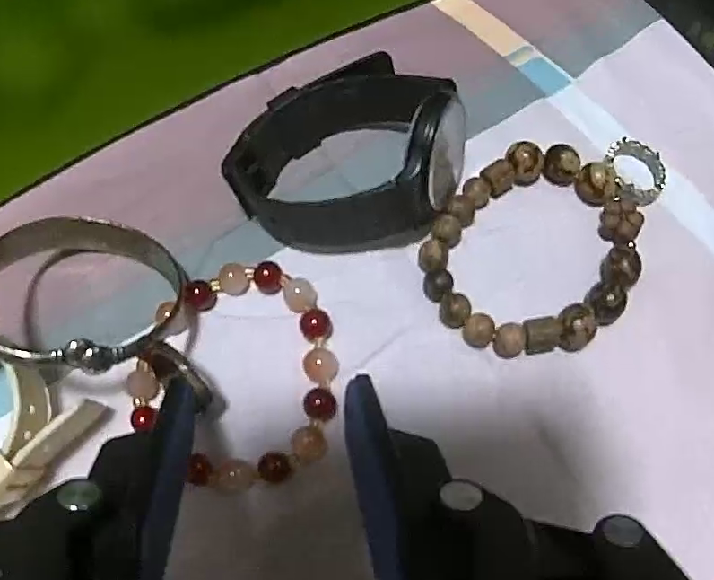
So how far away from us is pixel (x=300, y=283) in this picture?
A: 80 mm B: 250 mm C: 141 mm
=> C
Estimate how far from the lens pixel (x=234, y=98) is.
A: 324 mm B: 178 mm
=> B
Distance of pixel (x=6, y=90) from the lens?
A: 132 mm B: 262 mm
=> A
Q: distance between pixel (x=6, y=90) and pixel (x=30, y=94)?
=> 8 mm
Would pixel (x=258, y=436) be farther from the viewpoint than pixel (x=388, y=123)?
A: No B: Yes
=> A
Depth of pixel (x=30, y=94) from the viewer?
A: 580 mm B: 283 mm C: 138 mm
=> C
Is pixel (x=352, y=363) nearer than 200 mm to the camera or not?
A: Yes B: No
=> A
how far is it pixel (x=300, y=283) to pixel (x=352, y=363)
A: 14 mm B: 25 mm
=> B
